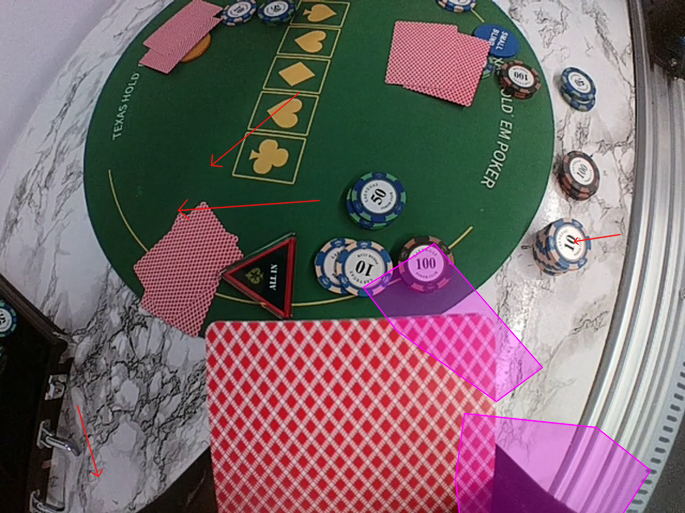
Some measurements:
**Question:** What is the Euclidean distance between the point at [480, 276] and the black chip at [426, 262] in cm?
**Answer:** Roughly 4.7 centimetres in a straight line.

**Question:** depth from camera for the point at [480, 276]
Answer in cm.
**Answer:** The camera is 26.2 centimetres from the point at [480, 276].

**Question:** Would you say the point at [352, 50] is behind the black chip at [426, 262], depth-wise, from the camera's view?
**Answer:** yes

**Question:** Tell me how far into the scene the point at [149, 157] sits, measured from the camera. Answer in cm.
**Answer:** I'd say 29.7 centimetres.

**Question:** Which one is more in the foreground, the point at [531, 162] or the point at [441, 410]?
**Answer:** The point at [441, 410], I think.

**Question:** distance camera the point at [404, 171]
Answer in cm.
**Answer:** Looks like 28.0 centimetres.

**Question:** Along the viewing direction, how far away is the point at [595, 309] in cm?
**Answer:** It's 25.3 centimetres away.

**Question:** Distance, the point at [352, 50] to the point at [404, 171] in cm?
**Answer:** About 13.9 centimetres apart.

